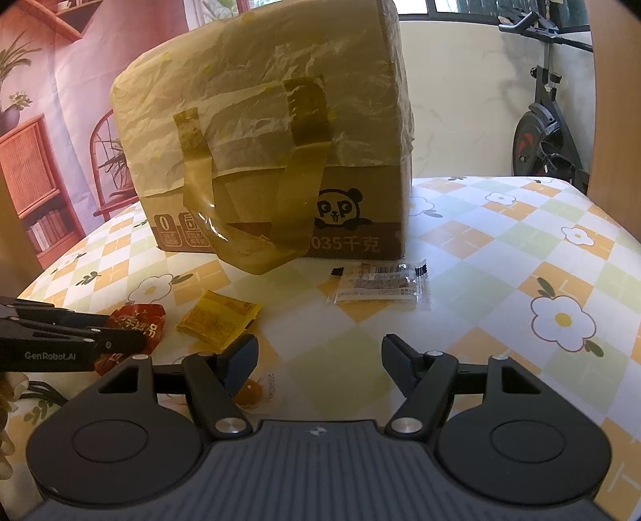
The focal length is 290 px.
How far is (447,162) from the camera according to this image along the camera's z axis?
144.0 cm

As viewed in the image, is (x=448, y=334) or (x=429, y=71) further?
(x=429, y=71)

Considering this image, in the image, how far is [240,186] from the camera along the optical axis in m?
0.242

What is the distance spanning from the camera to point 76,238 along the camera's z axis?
2.638 ft

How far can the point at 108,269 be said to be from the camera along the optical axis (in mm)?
336

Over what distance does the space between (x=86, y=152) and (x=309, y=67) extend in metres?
1.018

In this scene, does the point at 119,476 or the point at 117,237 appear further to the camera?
the point at 117,237

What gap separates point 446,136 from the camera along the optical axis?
1.362 metres

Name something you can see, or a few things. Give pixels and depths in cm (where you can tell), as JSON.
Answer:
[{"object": "flowered chequered tablecloth", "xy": [521, 249], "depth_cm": 22.6}, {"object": "clear-wrapped snack bar", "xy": [379, 283]}, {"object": "exercise bike", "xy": [549, 104], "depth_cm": 77.4}, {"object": "cardboard box", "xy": [281, 132], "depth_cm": 20.4}, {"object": "small orange sweet", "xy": [248, 395], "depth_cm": 15.7}]

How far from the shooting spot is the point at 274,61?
0.570 feet

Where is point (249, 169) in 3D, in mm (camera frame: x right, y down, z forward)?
(-55, -77, 229)

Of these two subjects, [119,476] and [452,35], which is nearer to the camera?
[119,476]

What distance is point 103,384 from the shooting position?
0.206 ft

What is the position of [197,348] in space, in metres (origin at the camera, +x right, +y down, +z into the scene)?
(-0.086, 0.060, 0.198)

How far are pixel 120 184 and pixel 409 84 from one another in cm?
138.1

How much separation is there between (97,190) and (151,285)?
0.867 m

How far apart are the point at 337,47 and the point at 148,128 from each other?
0.194 meters

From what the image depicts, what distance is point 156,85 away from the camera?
0.675 ft
